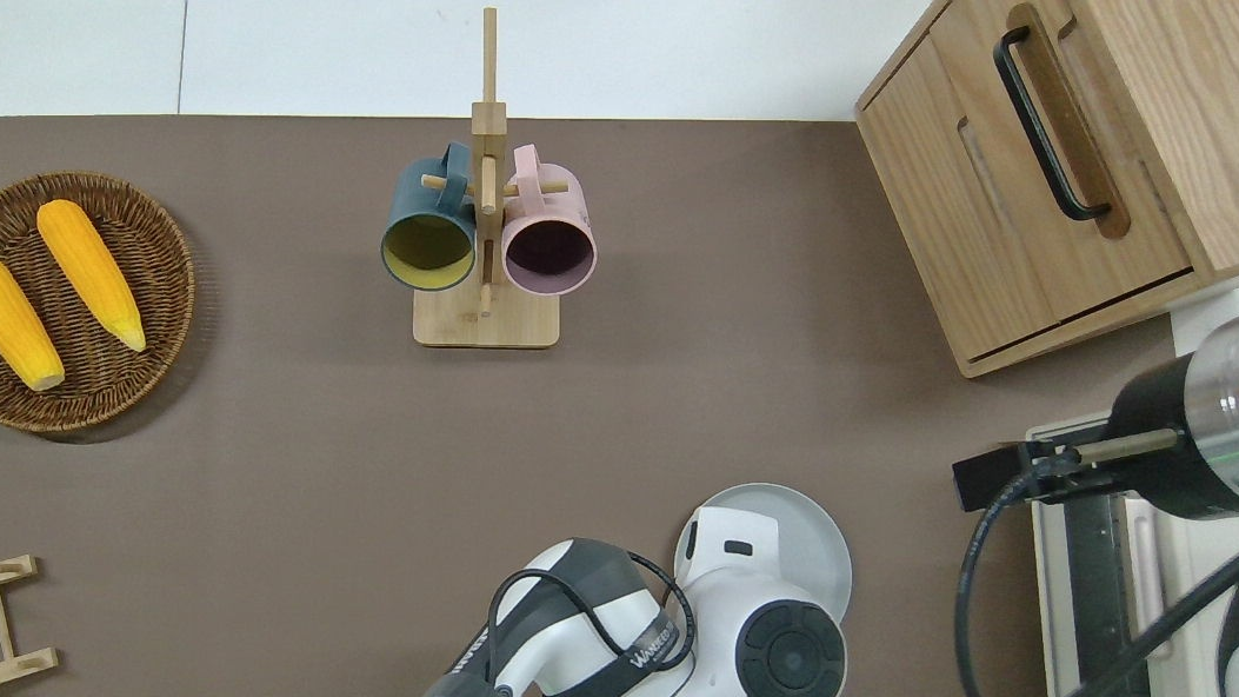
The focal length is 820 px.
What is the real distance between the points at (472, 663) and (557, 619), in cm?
5.9
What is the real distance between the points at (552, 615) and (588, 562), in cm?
4.2
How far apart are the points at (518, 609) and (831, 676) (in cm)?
18.8
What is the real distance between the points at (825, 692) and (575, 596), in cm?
15.4
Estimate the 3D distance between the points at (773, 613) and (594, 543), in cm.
12.3
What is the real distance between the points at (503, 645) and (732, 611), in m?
0.140
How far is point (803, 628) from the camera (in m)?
0.478
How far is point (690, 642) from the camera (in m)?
0.546
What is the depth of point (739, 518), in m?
0.635
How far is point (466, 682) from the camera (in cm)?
46.4
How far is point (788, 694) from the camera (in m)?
0.469
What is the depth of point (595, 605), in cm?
50.7
